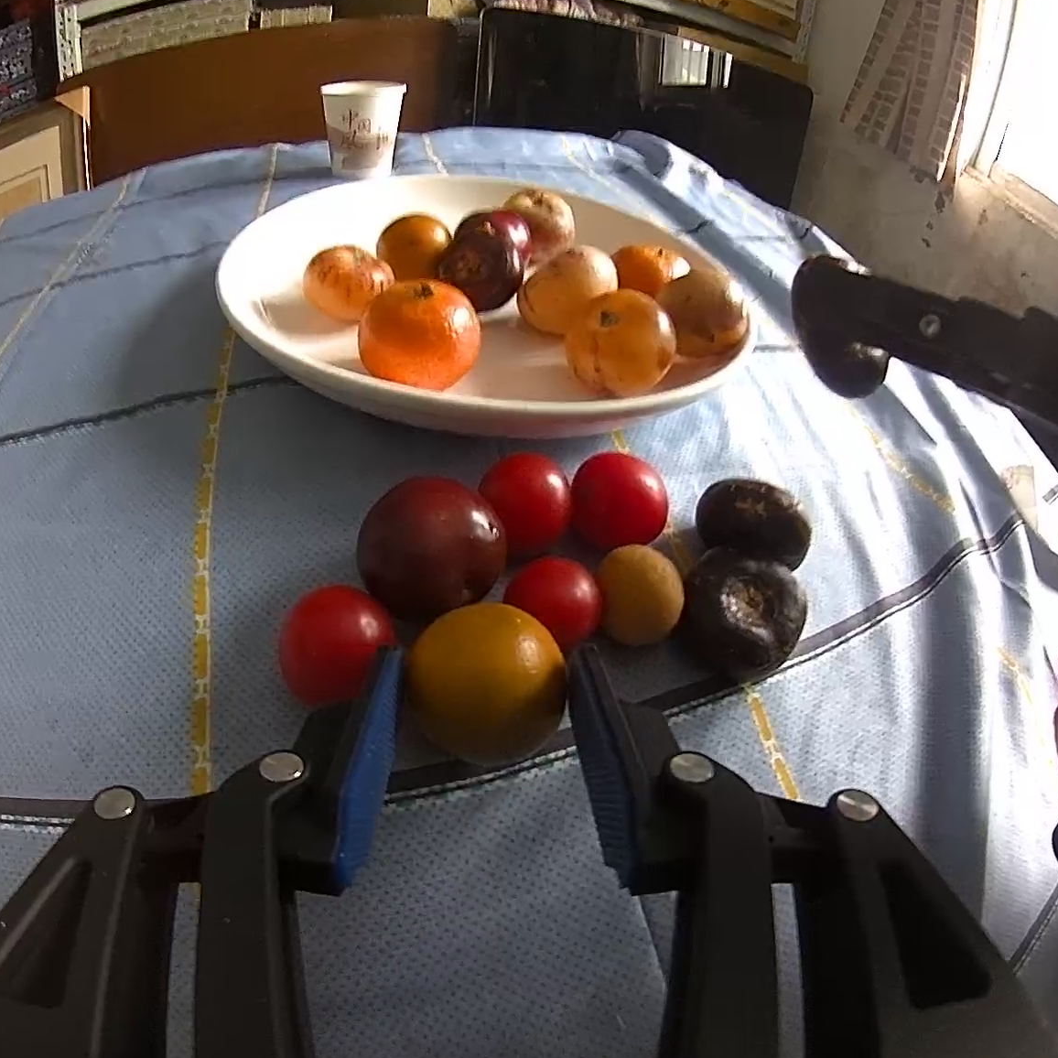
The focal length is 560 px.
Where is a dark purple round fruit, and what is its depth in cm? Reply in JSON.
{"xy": [434, 545], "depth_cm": 13.8}
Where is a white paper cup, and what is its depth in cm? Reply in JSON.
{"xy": [362, 112], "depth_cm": 35.9}
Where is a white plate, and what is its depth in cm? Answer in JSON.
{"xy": [347, 215], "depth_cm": 28.8}
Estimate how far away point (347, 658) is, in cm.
12.5
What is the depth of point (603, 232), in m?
0.314
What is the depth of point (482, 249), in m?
0.230
